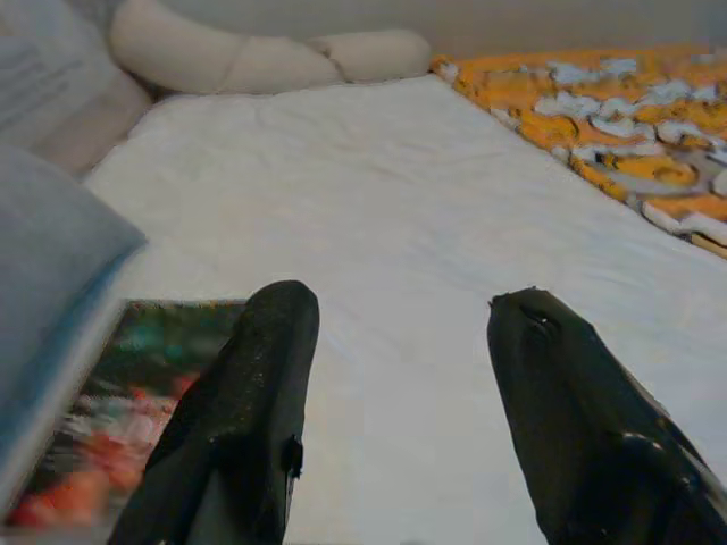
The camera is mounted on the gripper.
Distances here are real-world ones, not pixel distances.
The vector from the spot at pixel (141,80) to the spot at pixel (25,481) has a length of 0.951m.
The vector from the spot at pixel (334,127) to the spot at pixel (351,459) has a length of 0.673m.
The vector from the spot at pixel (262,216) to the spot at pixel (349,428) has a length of 0.338m.
